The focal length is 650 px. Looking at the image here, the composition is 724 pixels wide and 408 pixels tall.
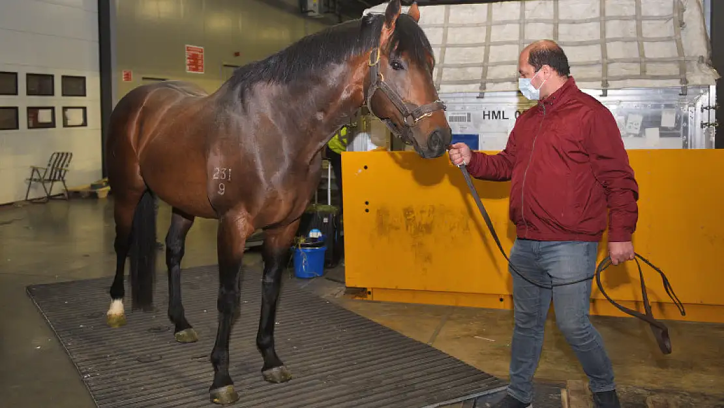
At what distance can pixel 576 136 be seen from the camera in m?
2.76

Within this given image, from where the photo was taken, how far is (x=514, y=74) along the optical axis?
595 centimetres

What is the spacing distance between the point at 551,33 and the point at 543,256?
3.93 m

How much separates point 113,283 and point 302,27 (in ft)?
51.6

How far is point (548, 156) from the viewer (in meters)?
2.84

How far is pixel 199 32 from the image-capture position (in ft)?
48.7

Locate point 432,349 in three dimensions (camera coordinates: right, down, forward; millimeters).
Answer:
(453, 932, 4145)

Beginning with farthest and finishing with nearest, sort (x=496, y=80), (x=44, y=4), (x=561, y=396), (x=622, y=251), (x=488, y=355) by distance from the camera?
(x=44, y=4) → (x=496, y=80) → (x=488, y=355) → (x=561, y=396) → (x=622, y=251)

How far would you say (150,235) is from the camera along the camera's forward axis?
468 centimetres

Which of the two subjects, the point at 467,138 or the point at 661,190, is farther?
the point at 467,138

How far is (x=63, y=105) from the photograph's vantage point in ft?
40.7

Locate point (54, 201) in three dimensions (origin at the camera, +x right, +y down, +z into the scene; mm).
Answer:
(-5644, -48, 11875)

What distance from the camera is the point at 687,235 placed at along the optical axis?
4.64 meters

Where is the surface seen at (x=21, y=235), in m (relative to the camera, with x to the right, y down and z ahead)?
(-4.44, 0.41, 8.44)

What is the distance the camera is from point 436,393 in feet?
11.2

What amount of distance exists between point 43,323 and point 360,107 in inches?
120

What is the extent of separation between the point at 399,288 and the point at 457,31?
2.82 m

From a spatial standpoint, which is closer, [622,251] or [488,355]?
[622,251]

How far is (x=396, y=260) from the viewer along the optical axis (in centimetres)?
529

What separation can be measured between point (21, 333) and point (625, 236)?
3962mm

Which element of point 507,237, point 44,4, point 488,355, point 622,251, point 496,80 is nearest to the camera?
point 622,251

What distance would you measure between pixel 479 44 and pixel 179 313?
3.87 m

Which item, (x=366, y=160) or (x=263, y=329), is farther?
(x=366, y=160)
